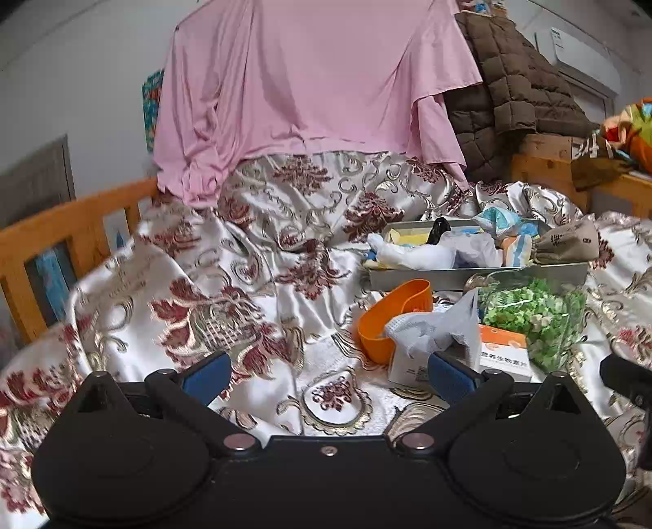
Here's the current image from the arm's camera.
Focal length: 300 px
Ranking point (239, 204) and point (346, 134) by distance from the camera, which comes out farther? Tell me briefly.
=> Ranking point (239, 204) and point (346, 134) by depth, the farther comes out as point (346, 134).
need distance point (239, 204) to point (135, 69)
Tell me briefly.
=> The distance separating point (239, 204) and point (135, 69) is roughly 101.9 cm.
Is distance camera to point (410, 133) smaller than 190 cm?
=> Yes
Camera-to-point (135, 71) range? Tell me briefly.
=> Measured from the camera, point (135, 71) is 89.7 cm away.
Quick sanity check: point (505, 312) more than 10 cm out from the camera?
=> Yes
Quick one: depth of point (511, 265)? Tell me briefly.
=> In camera coordinates, point (511, 265) has a depth of 39.2 cm.
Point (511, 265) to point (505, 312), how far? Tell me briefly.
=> The direct distance between point (511, 265) and point (505, 312) works out to 13.6 cm.
